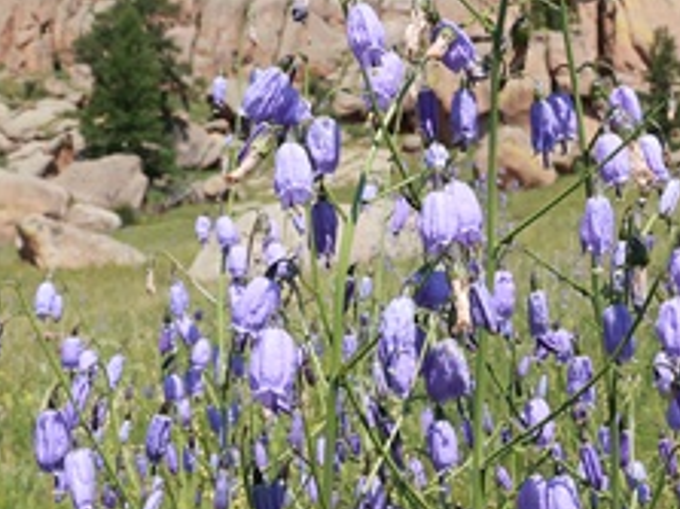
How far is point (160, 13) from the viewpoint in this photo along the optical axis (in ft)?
231

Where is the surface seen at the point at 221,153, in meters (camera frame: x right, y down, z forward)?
(-0.21, -0.18, 1.96)

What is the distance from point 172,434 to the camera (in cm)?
280

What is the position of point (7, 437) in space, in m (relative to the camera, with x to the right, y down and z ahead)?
(-1.66, 0.92, 5.52)

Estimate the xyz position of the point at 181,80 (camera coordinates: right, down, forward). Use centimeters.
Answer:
(-943, -1042, 6649)

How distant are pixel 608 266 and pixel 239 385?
42.2 inches

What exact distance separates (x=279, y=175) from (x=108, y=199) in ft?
136

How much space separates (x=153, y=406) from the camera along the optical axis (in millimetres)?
4828

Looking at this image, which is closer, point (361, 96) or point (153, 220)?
point (361, 96)

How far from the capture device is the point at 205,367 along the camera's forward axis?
2.50 meters

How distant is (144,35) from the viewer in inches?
2156

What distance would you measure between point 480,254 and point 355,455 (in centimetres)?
72

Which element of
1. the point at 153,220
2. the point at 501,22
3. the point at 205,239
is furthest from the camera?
the point at 153,220

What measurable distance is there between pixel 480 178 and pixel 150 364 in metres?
4.61

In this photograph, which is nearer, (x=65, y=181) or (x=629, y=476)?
(x=629, y=476)

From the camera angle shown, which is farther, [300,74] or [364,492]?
[300,74]

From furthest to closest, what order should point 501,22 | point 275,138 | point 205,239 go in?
point 205,239, point 275,138, point 501,22

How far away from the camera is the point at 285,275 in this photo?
1733 mm

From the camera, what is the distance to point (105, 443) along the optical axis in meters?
2.46

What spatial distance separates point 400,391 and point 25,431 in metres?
4.26

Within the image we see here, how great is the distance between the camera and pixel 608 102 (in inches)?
74.8

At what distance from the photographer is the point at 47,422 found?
191 centimetres

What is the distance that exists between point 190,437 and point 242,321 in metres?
1.01
